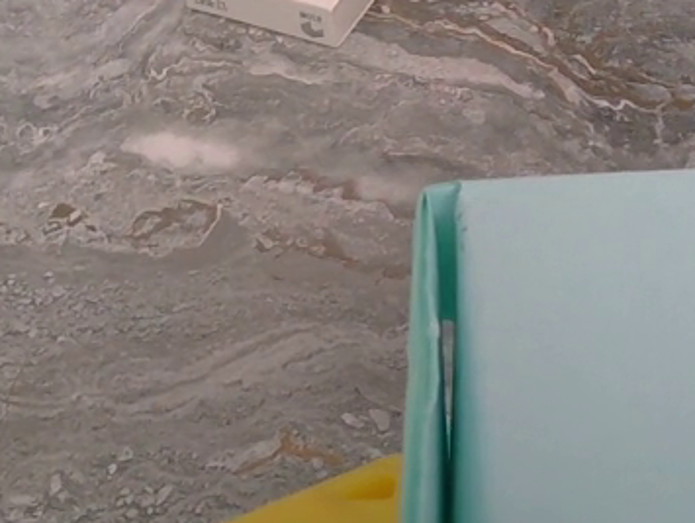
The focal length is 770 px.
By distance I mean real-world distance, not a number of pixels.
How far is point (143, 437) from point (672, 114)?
0.158 metres

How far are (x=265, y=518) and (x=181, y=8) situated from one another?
0.212 metres

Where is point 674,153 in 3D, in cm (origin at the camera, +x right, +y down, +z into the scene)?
(8.8, -2.9, 19.6)

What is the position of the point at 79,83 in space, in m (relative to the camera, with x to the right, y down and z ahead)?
(-0.079, -0.053, 0.236)

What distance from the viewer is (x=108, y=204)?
20.6 centimetres

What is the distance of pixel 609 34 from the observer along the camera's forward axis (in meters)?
0.227

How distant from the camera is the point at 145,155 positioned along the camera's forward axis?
216mm

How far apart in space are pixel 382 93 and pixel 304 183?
0.039m

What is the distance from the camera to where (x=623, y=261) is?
6.0cm

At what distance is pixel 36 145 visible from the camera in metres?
0.222

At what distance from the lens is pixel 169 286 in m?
0.189

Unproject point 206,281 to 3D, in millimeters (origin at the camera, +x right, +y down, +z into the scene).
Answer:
(-33, 4, 189)

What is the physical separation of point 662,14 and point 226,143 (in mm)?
142

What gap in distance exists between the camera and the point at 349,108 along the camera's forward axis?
0.718 ft

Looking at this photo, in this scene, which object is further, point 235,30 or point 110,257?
point 235,30

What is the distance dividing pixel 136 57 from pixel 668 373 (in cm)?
21.9

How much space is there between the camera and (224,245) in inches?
7.67

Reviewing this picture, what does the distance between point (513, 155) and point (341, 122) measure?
0.162 feet

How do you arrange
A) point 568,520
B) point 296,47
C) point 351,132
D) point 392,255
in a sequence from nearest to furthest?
point 568,520 → point 392,255 → point 351,132 → point 296,47

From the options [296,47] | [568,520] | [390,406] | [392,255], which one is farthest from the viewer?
[296,47]

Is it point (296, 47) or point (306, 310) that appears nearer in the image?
point (306, 310)

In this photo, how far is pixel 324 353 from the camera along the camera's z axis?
6.87 inches
